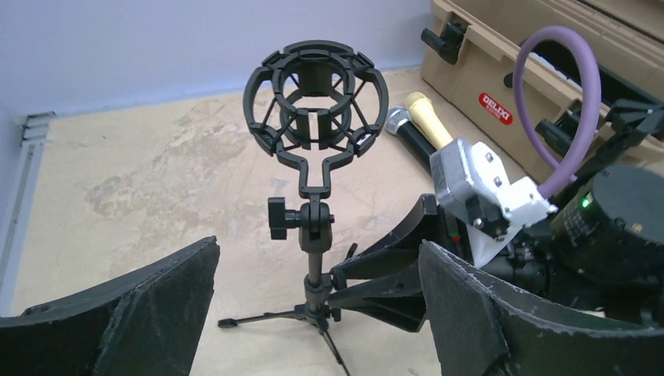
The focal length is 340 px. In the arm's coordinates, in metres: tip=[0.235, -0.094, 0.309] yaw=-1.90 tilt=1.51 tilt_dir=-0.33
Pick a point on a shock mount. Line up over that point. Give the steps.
Shock mount: at (312, 62)
Spot straight below the gripper: (311, 373)
Gap right in the image ≈ -0.010 m
Gap up in the image ≈ 0.137 m
Image right, in the arm's axes = (cos(yaw), sin(yaw)) = (cos(-1.90), sin(-1.90)) = (-0.323, -0.946)
Image up, in the arm's axes = (-sin(yaw), cos(yaw)) = (0.946, -0.323)
Move = gap right · image right + gap up · image up = -0.010 · (-0.323, -0.946) + 0.137 · (0.946, -0.323) = (0.133, -0.035) m
Goal = tip + move = (0.235, -0.094) + (0.133, -0.035) = (0.368, -0.129) m
Distance to move = √(0.133² + (-0.035)²) = 0.138 m
Lined up before the move (within 0.02 m)? 0.138 ≥ 0.02, so no
